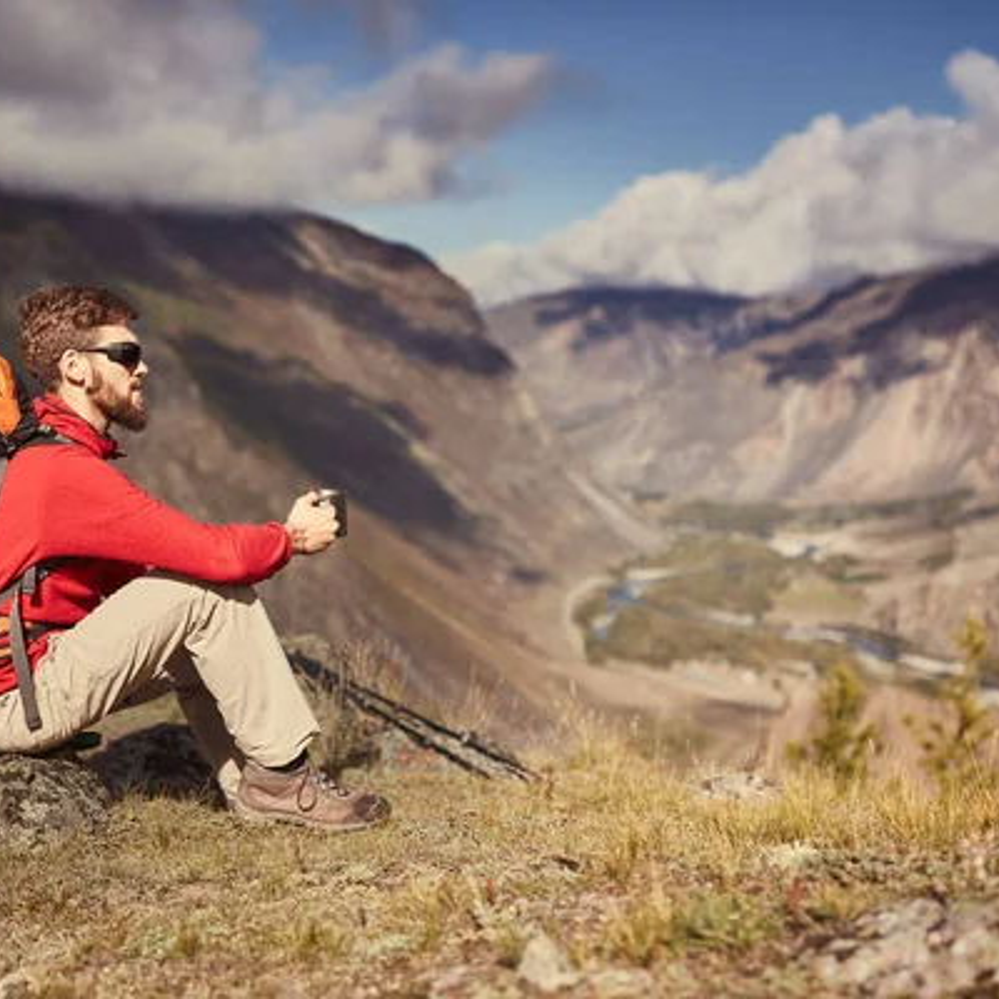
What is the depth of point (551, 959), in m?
3.736
